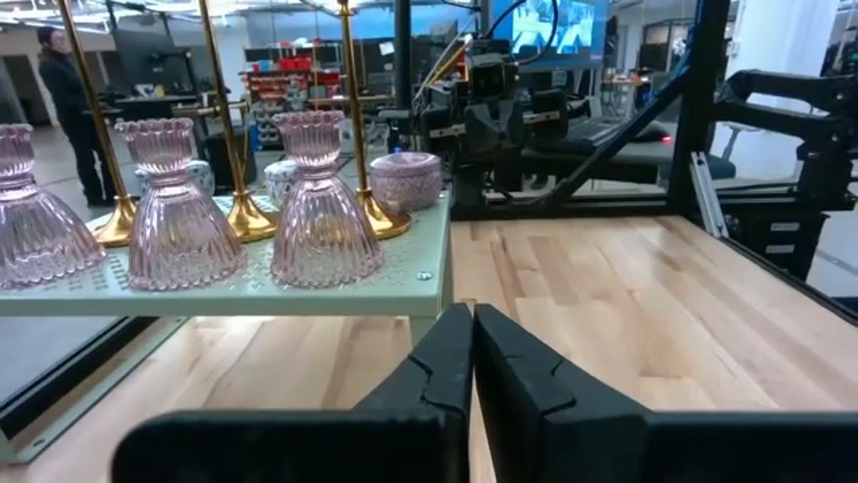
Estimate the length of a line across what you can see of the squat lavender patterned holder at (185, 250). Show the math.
Real span ≈ 9.6 cm
Opposite edges: (174, 120), (189, 286)
Span in the image = √((189 - 174)² + (286 - 120)²) = 167 px
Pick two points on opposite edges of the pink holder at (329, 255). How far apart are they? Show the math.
Real span ≈ 9.9 cm
Opposite edges: (327, 112), (327, 286)
Span in the image = 286 - 112 = 174 px
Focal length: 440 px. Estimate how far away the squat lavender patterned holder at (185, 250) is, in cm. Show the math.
Distance = focal length · real span / span in the image = 440 · 9.6 / 167 = 25.3 cm
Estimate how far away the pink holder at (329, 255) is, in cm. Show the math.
Distance = focal length · real span / span in the image = 440 · 9.9 / 174 = 25.0 cm
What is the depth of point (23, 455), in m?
0.307
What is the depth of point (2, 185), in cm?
24.4
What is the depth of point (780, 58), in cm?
312.3
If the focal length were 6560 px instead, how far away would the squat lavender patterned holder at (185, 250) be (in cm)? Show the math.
Distance = focal length · real span / span in the image = 6560 · 9.6 / 167 = 377.1 cm
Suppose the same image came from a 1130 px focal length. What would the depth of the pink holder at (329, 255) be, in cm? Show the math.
Distance = focal length · real span / span in the image = 1130 · 9.9 / 174 = 64.3 cm
